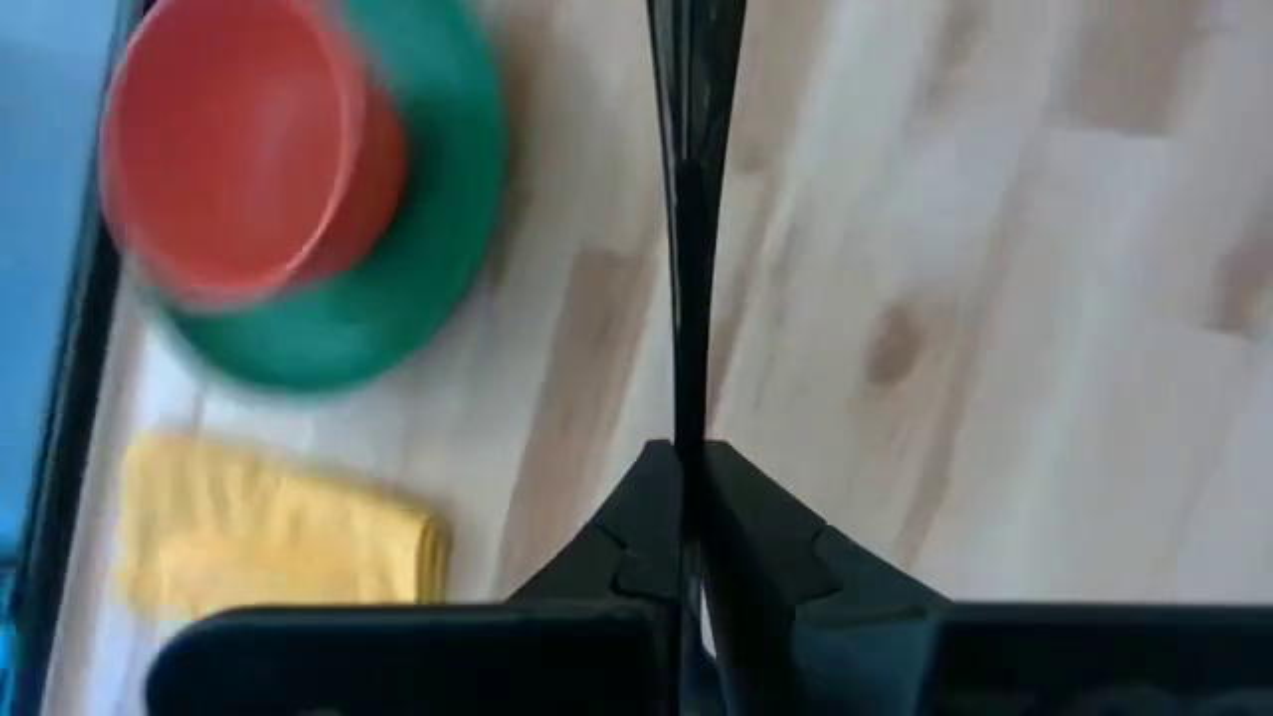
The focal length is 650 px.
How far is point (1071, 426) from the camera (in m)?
0.231
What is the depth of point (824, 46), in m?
0.262
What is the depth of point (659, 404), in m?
0.283
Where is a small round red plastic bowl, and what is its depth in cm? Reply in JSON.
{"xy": [253, 162], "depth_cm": 32.5}
